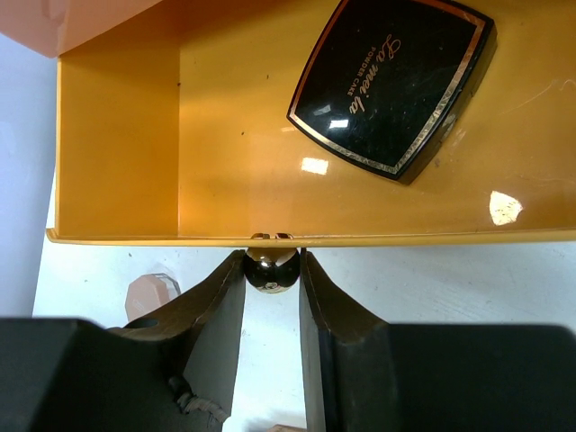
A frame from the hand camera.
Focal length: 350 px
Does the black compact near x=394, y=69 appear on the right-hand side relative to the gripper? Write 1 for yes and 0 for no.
1
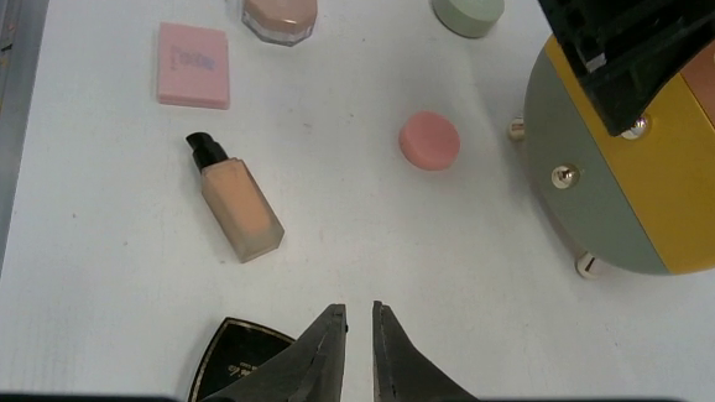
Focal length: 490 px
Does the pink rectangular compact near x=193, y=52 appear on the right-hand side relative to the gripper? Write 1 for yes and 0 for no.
0
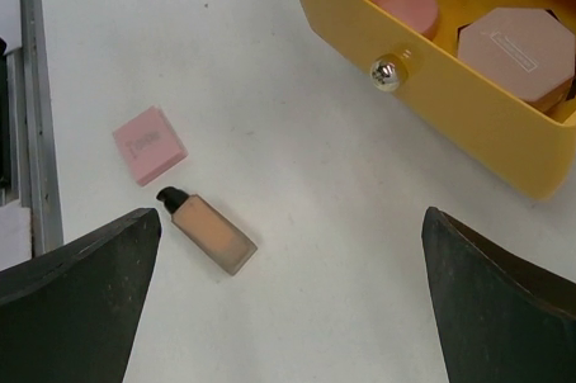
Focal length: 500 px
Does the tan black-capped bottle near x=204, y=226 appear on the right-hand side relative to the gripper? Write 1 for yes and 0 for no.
0
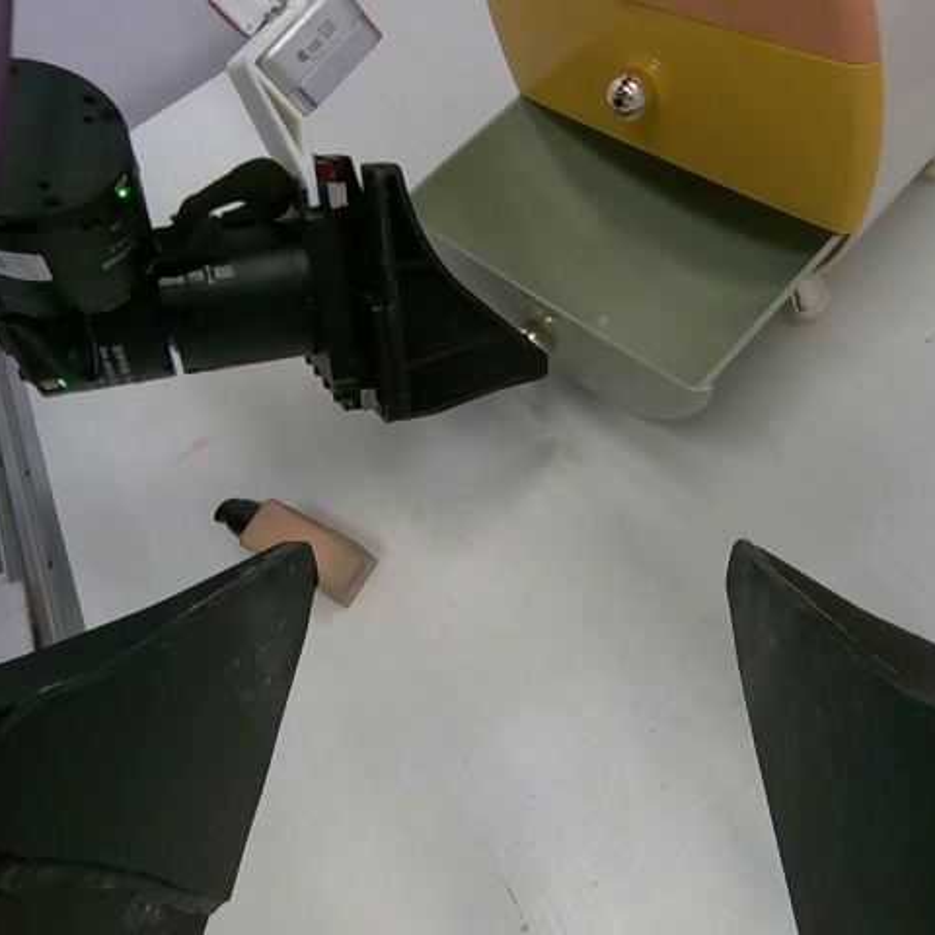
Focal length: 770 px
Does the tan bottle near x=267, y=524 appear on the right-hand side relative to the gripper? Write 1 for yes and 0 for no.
0
